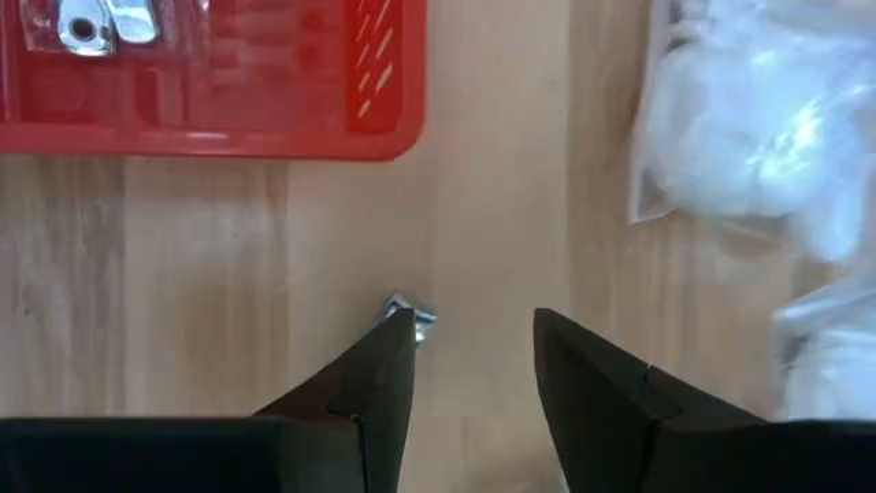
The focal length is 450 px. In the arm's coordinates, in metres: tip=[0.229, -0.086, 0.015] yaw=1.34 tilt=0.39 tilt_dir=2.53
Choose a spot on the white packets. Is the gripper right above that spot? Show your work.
White packets: pixel (752, 111)
Going straight down, the gripper lands at: (456, 310)
Error right in the picture ~ 0.088 m
Error up in the picture ~ 0.062 m
Picture right, in the arm's axes = (cos(yaw), sin(yaw)) = (cos(1.34), sin(1.34)) = (0.229, 0.973)
Picture up, in the arm's axes = (-sin(yaw), cos(yaw)) = (-0.973, 0.229)
Move = error right * picture right + error up * picture up = 0.088 * (0.229, 0.973) + 0.062 * (-0.973, 0.229) = (-0.040, 0.100) m
Goal = tip + move = (0.229, -0.086) + (-0.040, 0.100) = (0.189, 0.014) m
Length of the move = sqrt((-0.040)**2 + 0.100**2) = 0.108 m
Lined up (within 0.02 m)? 0.108 >= 0.02, so no
